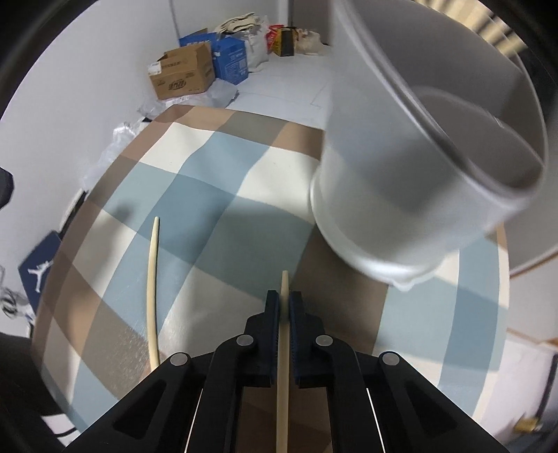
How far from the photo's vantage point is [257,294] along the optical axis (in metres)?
0.126

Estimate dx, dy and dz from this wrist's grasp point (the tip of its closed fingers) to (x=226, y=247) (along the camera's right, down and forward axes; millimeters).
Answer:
(-39, -33, 8)

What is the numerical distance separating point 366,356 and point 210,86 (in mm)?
1088

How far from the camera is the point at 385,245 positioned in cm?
9.5

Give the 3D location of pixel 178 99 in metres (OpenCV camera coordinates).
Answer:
(-0.466, -0.635, 0.705)

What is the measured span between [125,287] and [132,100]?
1020mm

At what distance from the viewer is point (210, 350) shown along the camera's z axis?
0.111m

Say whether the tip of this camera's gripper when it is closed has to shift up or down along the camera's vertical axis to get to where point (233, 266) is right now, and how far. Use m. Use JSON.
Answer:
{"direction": "up", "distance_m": 0.022}

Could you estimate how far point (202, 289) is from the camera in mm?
127

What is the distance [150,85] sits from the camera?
65.8cm

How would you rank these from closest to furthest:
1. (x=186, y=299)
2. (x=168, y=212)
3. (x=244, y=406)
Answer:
(x=244, y=406), (x=186, y=299), (x=168, y=212)

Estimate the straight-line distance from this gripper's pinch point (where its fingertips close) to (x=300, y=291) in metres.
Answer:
0.012

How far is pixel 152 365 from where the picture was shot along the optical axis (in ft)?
0.338

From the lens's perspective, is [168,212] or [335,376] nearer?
[335,376]

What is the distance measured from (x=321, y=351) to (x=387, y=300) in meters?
0.072

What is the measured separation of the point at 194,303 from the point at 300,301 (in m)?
0.067

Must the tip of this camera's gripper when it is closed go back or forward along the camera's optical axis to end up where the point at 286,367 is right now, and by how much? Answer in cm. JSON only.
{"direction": "back", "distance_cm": 2.1}

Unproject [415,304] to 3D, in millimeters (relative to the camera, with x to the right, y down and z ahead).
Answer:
(89, 41, 121)

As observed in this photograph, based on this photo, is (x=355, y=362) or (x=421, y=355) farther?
(x=421, y=355)

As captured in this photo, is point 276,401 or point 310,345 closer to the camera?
point 310,345

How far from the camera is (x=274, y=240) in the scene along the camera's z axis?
140 mm

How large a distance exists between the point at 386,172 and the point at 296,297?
0.077 meters

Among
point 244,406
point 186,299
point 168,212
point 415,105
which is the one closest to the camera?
point 415,105

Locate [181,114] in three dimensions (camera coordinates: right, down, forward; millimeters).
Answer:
(-123, -155, 202)

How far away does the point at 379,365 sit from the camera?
0.210 ft

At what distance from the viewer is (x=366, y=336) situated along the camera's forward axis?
0.115 meters

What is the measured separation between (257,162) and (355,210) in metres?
0.106
